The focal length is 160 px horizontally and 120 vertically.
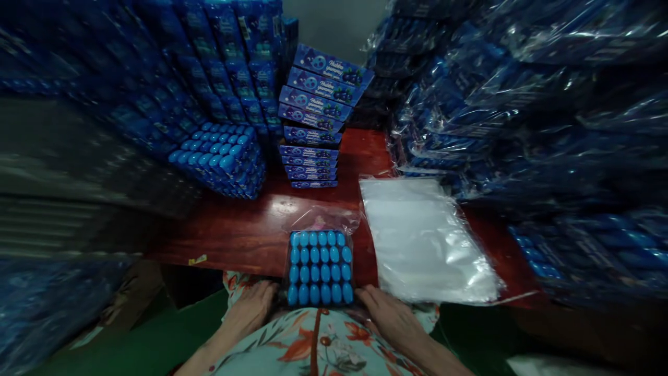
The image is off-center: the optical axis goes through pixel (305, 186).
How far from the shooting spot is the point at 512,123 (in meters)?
0.299

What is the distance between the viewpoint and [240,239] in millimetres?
412

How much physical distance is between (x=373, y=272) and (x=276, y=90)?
535mm

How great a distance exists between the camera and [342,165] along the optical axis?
0.577 meters

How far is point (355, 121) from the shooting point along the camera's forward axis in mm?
682

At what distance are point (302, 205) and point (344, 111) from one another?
31.9 cm

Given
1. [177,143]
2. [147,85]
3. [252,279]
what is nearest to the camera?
[147,85]

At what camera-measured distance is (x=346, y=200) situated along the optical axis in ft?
1.598

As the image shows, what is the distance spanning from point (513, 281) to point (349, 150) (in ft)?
1.999

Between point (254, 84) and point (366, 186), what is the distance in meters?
0.411

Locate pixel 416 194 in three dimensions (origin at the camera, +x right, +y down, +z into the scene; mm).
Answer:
(320, 31, 475)

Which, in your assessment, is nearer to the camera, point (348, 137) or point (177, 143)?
point (177, 143)

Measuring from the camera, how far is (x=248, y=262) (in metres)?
0.383

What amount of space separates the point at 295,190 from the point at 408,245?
13.49 inches

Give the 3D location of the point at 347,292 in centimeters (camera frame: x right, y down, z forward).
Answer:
(7.4, 25.0, 29.3)

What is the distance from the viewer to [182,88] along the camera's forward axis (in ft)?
1.039

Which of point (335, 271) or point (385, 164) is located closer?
point (335, 271)

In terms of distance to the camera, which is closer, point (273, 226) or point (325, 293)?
point (325, 293)

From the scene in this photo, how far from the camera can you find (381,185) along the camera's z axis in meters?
0.491

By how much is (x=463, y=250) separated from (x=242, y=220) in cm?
54.3

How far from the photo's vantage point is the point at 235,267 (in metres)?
0.382

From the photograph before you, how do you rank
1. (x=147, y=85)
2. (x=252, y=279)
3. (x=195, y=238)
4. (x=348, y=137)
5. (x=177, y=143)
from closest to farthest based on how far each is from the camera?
(x=147, y=85) → (x=177, y=143) → (x=195, y=238) → (x=252, y=279) → (x=348, y=137)

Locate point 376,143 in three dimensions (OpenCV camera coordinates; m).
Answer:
(0.276, -0.225, 0.644)
